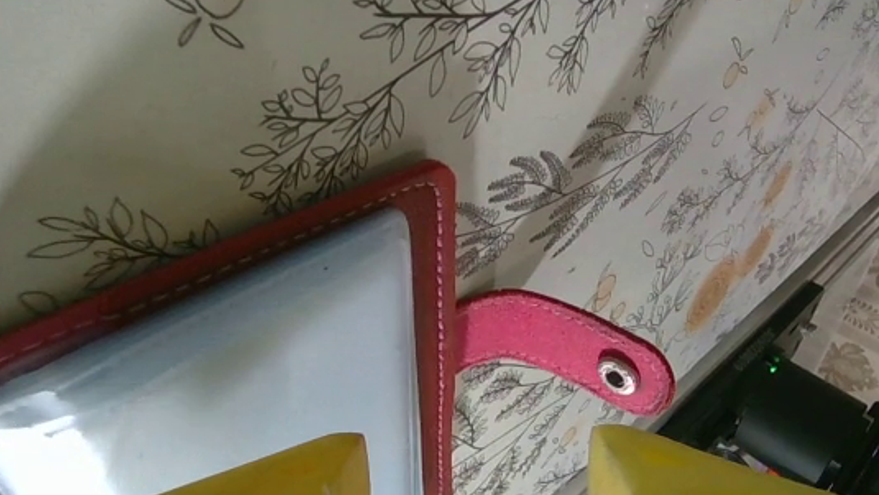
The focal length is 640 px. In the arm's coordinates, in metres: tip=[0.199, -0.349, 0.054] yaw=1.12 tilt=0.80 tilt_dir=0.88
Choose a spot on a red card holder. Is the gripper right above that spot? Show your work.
Red card holder: at (529, 328)
Spot straight below the gripper: (356, 356)
Error right in the picture ~ 0.043 m
Error up in the picture ~ -0.022 m (measured parallel to the ground, though from here the point appears above the landing spot)
Picture right, in the arm's axes = (cos(yaw), sin(yaw)) = (cos(1.12), sin(1.12)) = (0.436, 0.900)
Picture up, in the arm's axes = (-sin(yaw), cos(yaw)) = (-0.900, 0.436)
Move = error right * picture right + error up * picture up = 0.043 * (0.436, 0.900) + (-0.022) * (-0.900, 0.436) = (0.039, 0.029) m
Goal = tip + move = (0.199, -0.349) + (0.039, 0.029) = (0.238, -0.320) m
Distance to move = sqrt(0.039**2 + 0.029**2) = 0.049 m
Lined up (within 0.02 m)? 0.049 >= 0.02, so no
